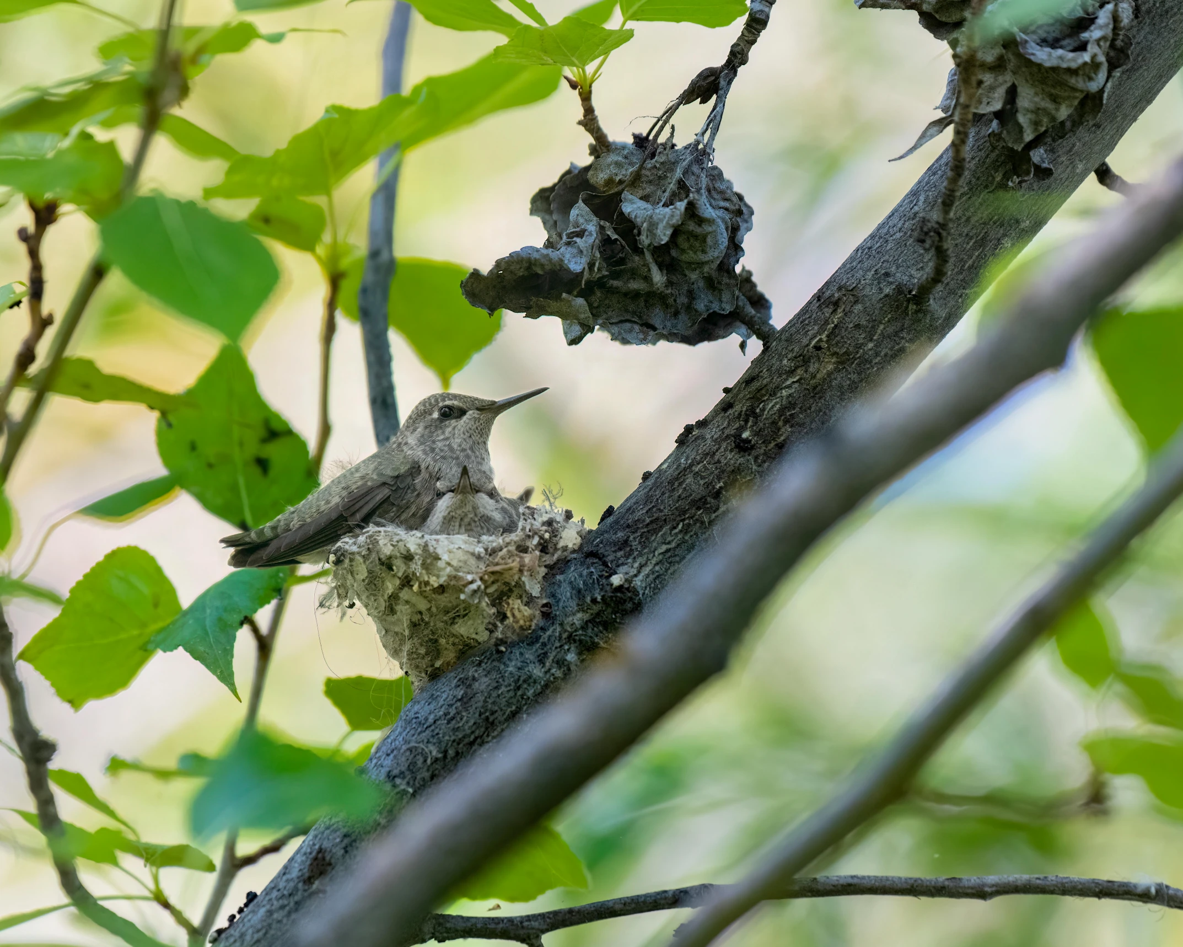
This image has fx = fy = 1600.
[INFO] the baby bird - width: 2 centimetres
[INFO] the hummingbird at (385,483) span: 11 centimetres
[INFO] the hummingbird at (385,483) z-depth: 47 centimetres
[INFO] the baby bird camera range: 47 centimetres
